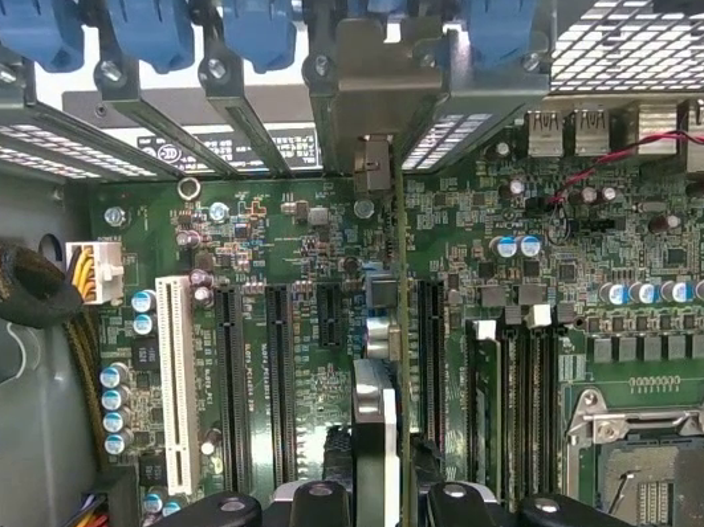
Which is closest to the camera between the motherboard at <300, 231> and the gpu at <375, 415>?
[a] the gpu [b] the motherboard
[a]
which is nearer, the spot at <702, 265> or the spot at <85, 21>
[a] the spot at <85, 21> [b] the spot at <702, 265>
[a]
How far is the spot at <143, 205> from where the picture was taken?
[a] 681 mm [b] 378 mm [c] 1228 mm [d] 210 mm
[d]
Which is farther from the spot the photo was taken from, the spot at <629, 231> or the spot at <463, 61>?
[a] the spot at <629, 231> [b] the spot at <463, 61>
[a]
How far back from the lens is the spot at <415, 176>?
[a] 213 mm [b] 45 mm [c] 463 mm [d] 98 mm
[a]
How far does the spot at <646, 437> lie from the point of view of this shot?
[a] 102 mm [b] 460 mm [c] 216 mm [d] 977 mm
[c]
